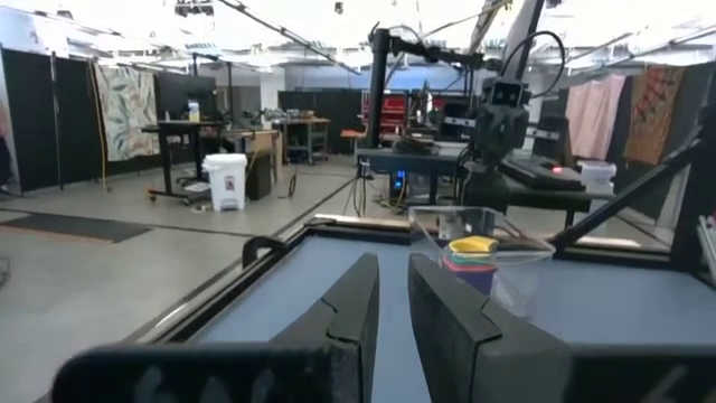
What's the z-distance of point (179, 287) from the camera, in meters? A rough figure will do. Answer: 2.20 meters
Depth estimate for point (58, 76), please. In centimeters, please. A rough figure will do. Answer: 420 centimeters
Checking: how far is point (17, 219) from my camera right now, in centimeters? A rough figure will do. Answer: 341 centimeters
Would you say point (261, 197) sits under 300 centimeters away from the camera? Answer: nope
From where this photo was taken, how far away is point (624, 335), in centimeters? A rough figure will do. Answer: 46 centimeters
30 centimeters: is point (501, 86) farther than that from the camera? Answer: yep
